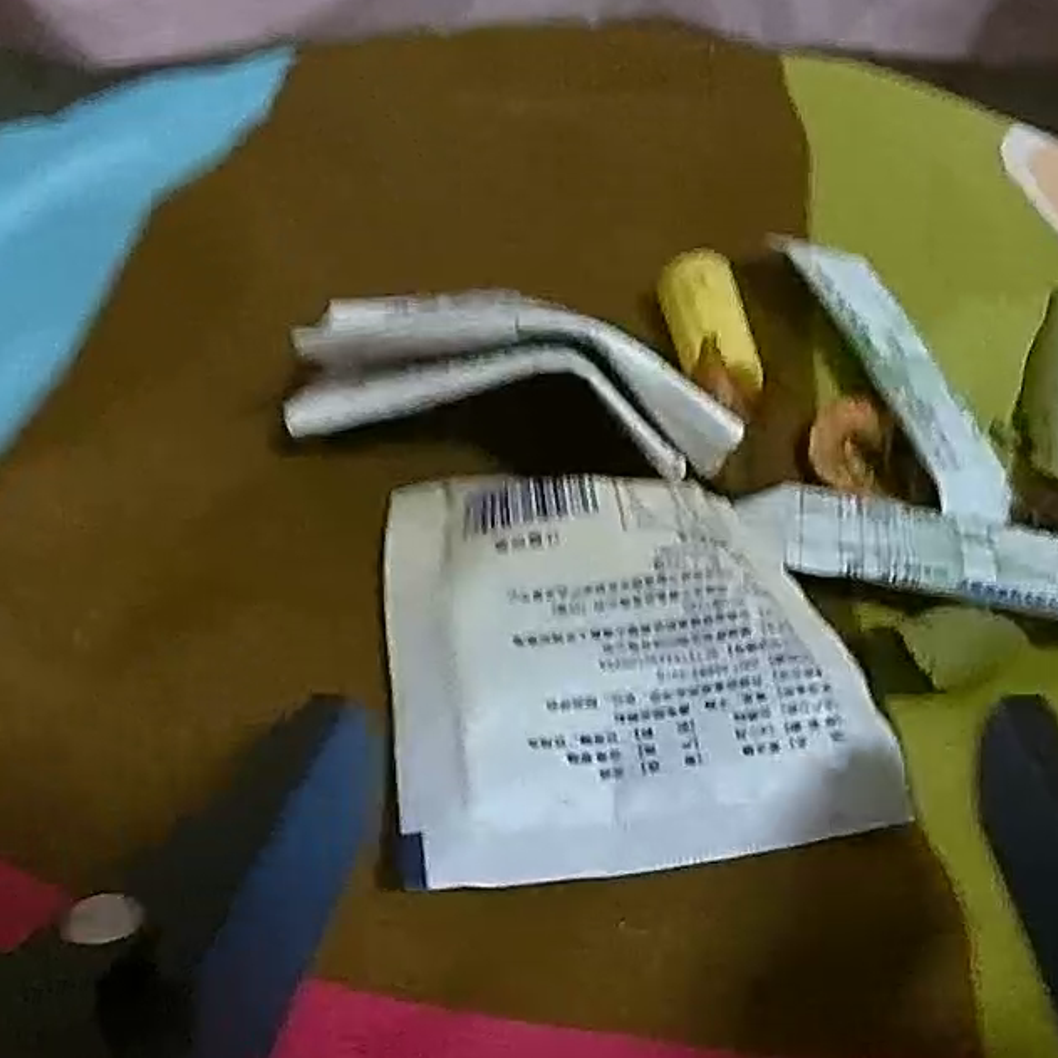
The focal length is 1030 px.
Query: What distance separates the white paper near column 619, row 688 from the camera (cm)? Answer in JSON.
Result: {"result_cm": 12.9}
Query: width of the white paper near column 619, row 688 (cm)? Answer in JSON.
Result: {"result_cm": 6.2}
